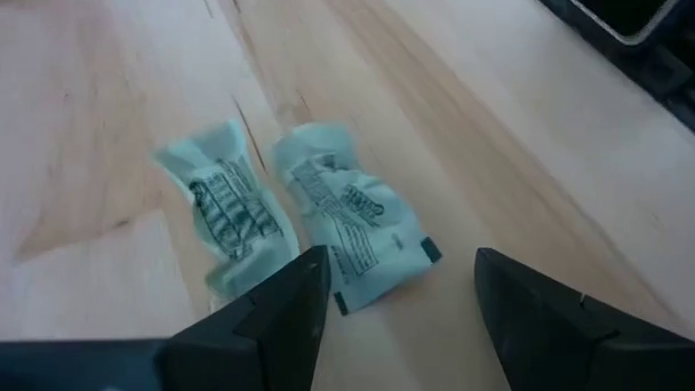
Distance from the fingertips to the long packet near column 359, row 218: 1.9 centimeters.
